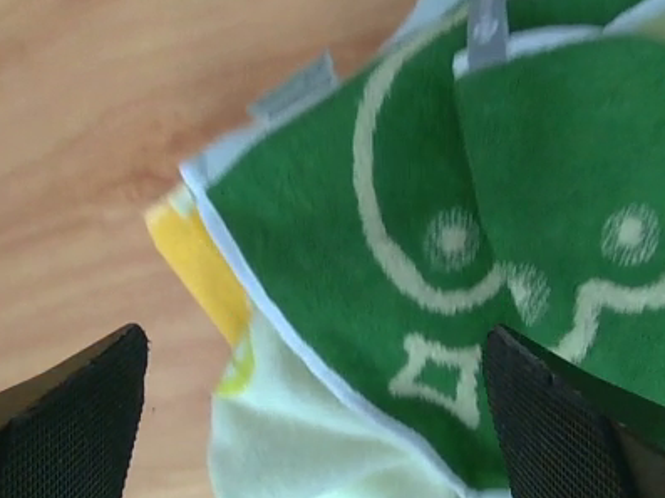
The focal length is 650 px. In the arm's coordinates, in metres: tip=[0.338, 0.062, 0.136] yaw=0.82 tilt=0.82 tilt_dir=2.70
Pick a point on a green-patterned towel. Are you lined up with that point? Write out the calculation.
Green-patterned towel: at (369, 227)
Spot straight below the gripper: (388, 289)
Offset right in the image ≈ -0.007 m
Offset up in the image ≈ 0.021 m
Image right, in the arm's axes = (cos(yaw), sin(yaw)) = (cos(0.82), sin(0.82)) = (0.682, 0.731)
Image up, in the arm's axes = (-sin(yaw), cos(yaw)) = (-0.731, 0.682)
Move = offset right × image right + offset up × image up = -0.007 × (0.682, 0.731) + 0.021 × (-0.731, 0.682) = (-0.020, 0.009) m
Target = tip + move = (0.338, 0.062) + (-0.020, 0.009) = (0.318, 0.071) m
Length of the move = √((-0.020)² + 0.009²) = 0.022 m
Lined up (within 0.02 m)? 0.022 ≥ 0.02, so no
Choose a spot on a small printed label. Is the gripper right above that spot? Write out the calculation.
Small printed label: at (488, 25)
Spot straight below the gripper: (388, 289)
Offset right in the image ≈ 0.032 m
Offset up in the image ≈ 0.085 m
Image right, in the arm's axes = (cos(yaw), sin(yaw)) = (cos(0.82), sin(0.82)) = (0.682, 0.731)
Image up, in the arm's axes = (-sin(yaw), cos(yaw)) = (-0.731, 0.682)
Move = offset right × image right + offset up × image up = 0.032 × (0.682, 0.731) + 0.085 × (-0.731, 0.682) = (-0.040, 0.081) m
Target = tip + move = (0.338, 0.062) + (-0.040, 0.081) = (0.298, 0.143) m
Length of the move = √((-0.040)² + 0.081²) = 0.090 m
Lined up (within 0.02 m)? 0.090 ≥ 0.02, so no
